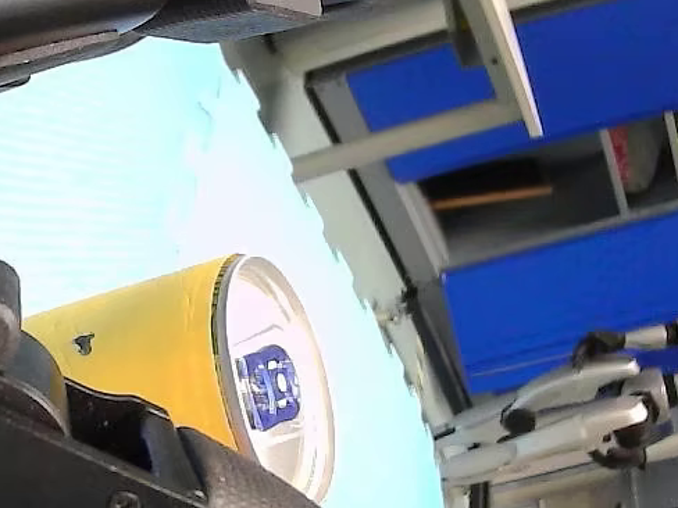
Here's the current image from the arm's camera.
is the spot at pixel <553, 507> closer than 1 m to the camera
[a] Yes
[b] No
b
What's the distance from my viewpoint to the spot at pixel <389, 500>?
[a] 0.76 m
[b] 0.40 m
a
distance camera the spot at pixel <410, 82>
[a] 3.87 m
[b] 2.56 m
[c] 5.86 m
[d] 8.87 m
b
what's the real distance the spot at pixel <553, 507> to the spot at pixel <667, 296>
[a] 0.75 m
[b] 0.53 m
a
